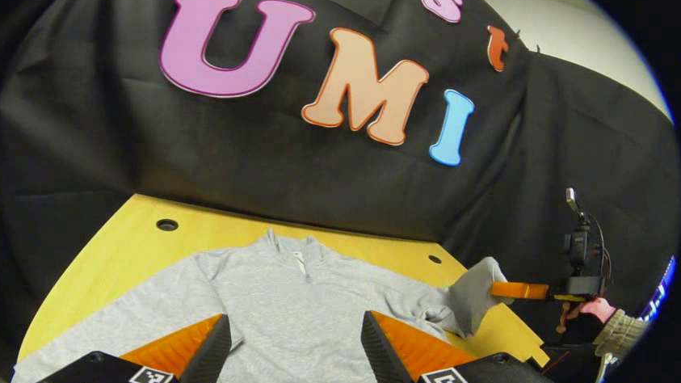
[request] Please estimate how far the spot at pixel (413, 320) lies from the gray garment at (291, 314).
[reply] roughly 24.0cm
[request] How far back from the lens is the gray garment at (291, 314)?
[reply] roughly 36.7cm
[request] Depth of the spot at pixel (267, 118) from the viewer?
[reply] roughly 54.6cm
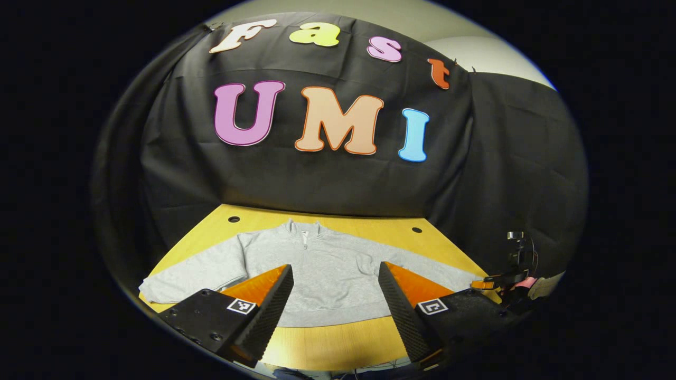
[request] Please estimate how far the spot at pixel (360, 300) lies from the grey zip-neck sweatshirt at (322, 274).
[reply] roughly 13.1cm
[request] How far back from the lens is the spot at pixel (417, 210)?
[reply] roughly 81.8cm
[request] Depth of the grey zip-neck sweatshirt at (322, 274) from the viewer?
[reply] roughly 39.9cm
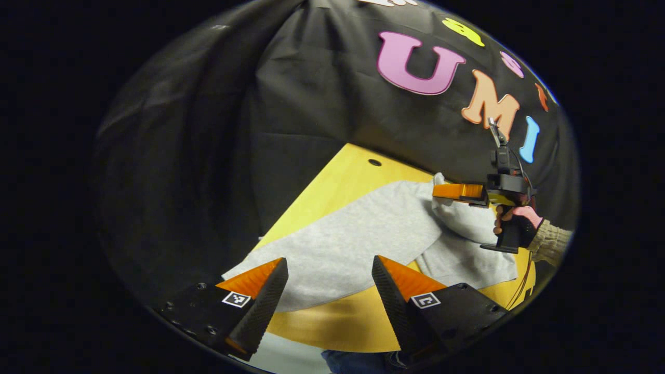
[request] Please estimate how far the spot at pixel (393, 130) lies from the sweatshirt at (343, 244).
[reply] roughly 53.5cm
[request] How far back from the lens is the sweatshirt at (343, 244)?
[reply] roughly 23.7cm
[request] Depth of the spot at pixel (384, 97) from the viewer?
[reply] roughly 49.3cm
